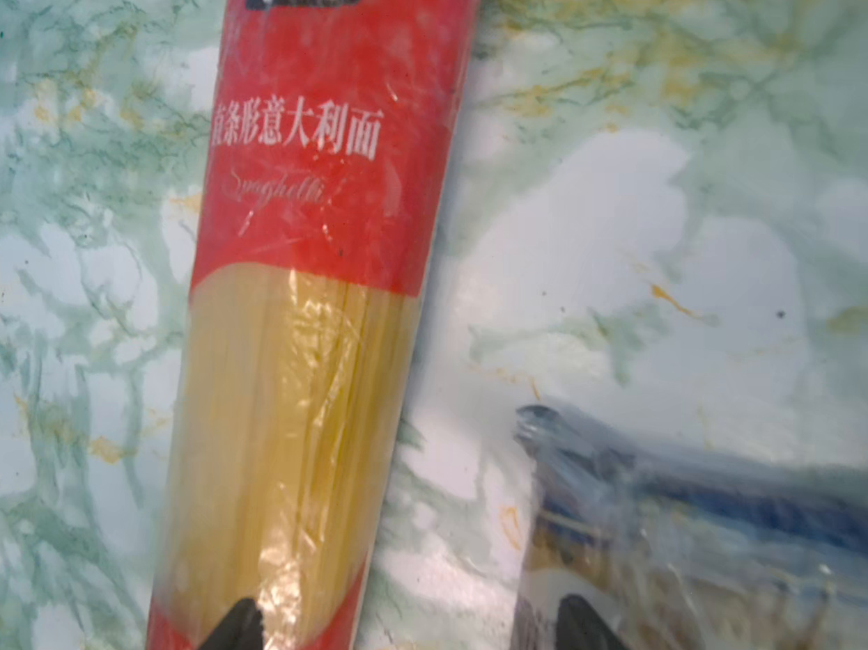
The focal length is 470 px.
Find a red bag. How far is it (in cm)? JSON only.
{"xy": [301, 347], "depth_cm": 13.2}
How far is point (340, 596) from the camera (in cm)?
14.2
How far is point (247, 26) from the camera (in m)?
0.138
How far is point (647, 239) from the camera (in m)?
0.121
